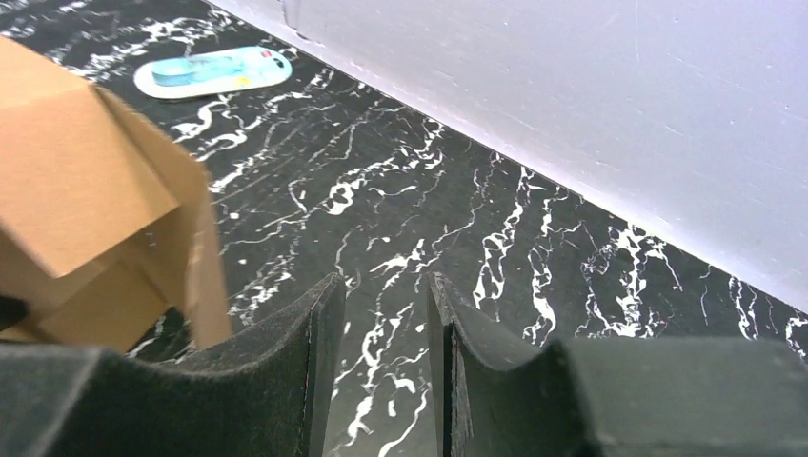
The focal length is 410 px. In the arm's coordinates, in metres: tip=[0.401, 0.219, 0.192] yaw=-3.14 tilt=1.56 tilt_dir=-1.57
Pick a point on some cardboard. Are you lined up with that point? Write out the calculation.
Cardboard: pixel (111, 238)
Going straight down, the gripper lands at: (339, 417)
Offset right in the image ≈ -0.106 m
Offset up in the image ≈ 0.021 m
Image right, in the arm's axes = (cos(yaw), sin(yaw)) = (cos(-3.14), sin(-3.14)) = (-1.000, -0.002)
Image up, in the arm's axes = (-sin(yaw), cos(yaw)) = (0.002, -1.000)
Move = offset right * image right + offset up * image up = -0.106 * (-1.000, -0.002) + 0.021 * (0.002, -1.000) = (0.106, -0.021) m
Target = tip + move = (0.401, 0.219) + (0.106, -0.021) = (0.507, 0.198) m
Length of the move = sqrt(0.106^2 + (-0.021)^2) = 0.108 m
Lined up (within 0.02 m)? 0.108 >= 0.02, so no
